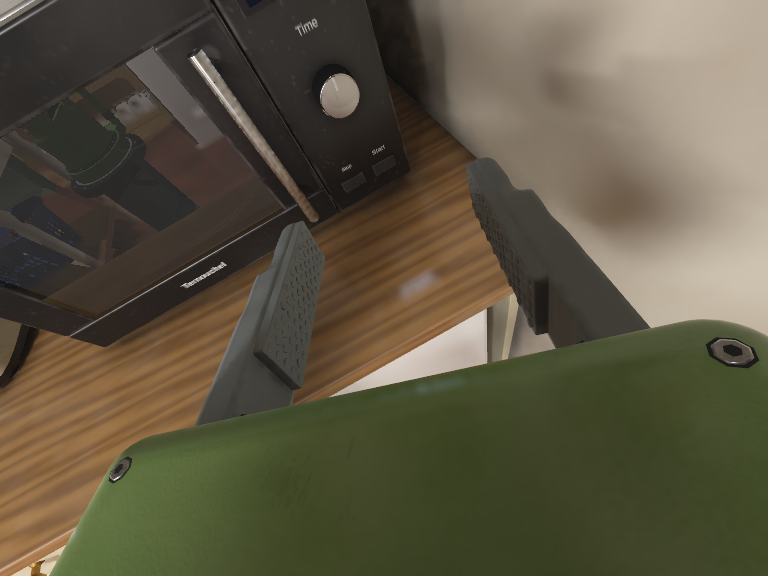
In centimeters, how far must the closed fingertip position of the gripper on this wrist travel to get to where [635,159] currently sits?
19.2

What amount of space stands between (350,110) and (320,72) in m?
0.040

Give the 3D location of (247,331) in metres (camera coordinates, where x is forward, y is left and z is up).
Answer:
(0.093, 0.040, -0.013)

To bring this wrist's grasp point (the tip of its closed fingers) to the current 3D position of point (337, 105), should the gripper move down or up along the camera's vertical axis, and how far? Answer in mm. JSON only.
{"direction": "up", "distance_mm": 138}

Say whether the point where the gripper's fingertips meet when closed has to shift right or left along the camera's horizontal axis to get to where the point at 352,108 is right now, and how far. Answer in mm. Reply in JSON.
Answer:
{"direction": "left", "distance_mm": 32}

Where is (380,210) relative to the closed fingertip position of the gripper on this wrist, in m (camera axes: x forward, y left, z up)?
(0.287, 0.006, 0.070)

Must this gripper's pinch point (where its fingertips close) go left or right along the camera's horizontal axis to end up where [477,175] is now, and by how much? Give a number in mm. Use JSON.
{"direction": "right", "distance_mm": 32}

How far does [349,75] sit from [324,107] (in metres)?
0.035

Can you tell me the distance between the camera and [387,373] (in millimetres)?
455

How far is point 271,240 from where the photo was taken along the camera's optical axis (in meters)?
0.414

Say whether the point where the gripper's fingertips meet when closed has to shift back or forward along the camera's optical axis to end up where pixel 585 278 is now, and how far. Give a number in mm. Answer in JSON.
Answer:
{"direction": "back", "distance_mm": 76}

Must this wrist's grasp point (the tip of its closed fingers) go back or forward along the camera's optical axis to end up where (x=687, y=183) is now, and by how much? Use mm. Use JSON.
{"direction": "forward", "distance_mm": 49}

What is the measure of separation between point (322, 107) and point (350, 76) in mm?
37

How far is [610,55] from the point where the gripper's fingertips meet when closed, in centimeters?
18.2

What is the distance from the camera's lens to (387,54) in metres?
0.530

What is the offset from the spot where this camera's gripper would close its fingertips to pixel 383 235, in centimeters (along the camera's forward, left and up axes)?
(26.6, 0.2, 3.2)

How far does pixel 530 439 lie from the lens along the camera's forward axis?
0.125 ft

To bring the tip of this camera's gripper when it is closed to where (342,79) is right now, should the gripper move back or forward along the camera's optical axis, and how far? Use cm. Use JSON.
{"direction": "forward", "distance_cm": 14.2}

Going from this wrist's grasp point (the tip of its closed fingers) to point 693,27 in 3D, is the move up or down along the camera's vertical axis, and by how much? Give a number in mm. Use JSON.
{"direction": "up", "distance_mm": 89}

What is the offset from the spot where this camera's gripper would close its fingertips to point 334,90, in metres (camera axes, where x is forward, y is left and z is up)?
(0.146, 0.047, 0.145)
